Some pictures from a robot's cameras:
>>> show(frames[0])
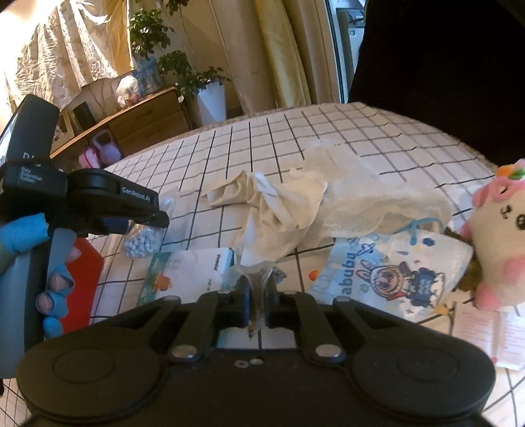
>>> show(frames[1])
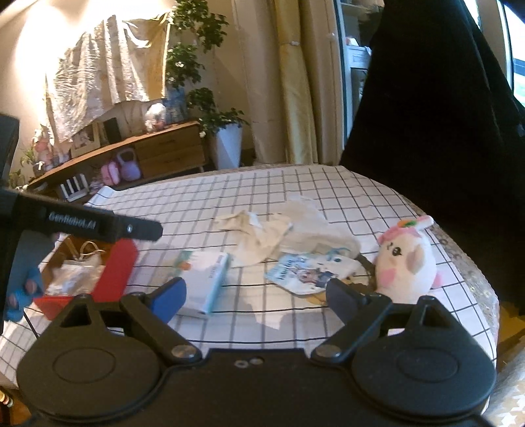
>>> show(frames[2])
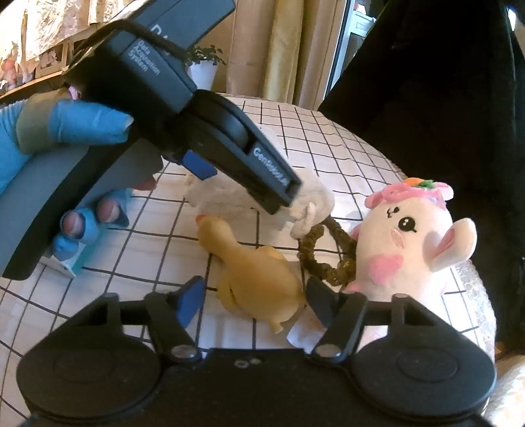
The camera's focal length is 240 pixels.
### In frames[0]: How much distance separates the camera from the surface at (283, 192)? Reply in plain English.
It's 0.26 meters away.

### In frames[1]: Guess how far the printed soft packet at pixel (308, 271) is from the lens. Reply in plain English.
It's roughly 0.30 meters from the lens.

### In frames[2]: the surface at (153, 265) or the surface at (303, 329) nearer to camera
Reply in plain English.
Closer: the surface at (303, 329)

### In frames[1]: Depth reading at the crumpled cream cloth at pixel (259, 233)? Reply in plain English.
It's about 0.42 meters away.

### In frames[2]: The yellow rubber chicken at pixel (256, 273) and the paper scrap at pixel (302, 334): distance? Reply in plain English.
The distance is about 0.05 meters.

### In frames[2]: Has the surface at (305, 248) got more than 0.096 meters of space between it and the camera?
Yep.

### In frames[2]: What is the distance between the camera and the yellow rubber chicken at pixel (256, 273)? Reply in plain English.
About 0.16 meters from the camera.

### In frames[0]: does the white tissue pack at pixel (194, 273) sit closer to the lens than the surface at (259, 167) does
Yep.

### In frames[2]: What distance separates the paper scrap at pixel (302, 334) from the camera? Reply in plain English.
I'd estimate 0.15 meters.

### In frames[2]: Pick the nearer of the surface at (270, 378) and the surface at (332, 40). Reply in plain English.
The nearer one is the surface at (270, 378).

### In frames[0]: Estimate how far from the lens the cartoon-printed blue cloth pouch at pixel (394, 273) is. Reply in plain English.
That's 0.14 meters.

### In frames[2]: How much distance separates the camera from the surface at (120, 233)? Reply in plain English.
The surface at (120, 233) sits about 0.19 meters away.

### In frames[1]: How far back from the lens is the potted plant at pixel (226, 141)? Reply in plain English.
Depth: 1.76 meters.

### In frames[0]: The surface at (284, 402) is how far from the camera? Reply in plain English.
I'd estimate 0.04 meters.

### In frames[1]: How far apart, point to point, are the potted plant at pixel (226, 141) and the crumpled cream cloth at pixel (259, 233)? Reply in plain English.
My estimate is 1.50 meters.

